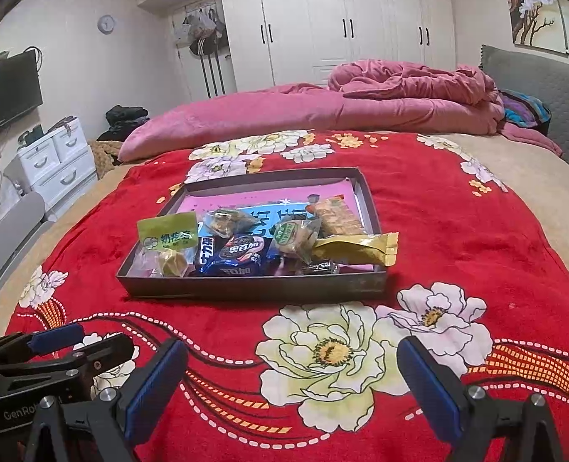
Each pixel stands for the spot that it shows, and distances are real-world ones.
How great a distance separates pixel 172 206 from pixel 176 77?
3.393 metres

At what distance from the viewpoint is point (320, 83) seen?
2.300 m

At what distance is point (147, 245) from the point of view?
0.275 m

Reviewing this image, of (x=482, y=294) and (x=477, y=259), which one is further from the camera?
(x=477, y=259)

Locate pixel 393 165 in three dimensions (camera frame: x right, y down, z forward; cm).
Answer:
(19.1, -12.2, 41.6)

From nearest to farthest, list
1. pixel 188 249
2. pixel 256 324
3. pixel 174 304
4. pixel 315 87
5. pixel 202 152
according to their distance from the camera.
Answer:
pixel 256 324, pixel 174 304, pixel 188 249, pixel 202 152, pixel 315 87

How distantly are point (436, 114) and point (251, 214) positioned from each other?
0.719 m

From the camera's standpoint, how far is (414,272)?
23.1 cm

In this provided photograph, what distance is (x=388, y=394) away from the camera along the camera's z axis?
0.468 ft

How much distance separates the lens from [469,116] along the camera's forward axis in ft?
2.273

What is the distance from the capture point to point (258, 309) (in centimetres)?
23.3

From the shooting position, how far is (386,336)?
0.608 feet

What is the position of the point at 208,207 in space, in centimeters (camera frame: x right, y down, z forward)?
(-12.4, -3.9, 40.1)

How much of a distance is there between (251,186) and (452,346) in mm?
363

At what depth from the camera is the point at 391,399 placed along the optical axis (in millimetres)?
138

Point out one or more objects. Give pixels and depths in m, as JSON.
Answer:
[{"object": "tray", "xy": [256, 290], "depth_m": 0.231}]

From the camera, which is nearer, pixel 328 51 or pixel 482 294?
pixel 482 294

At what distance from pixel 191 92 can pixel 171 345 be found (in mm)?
3651
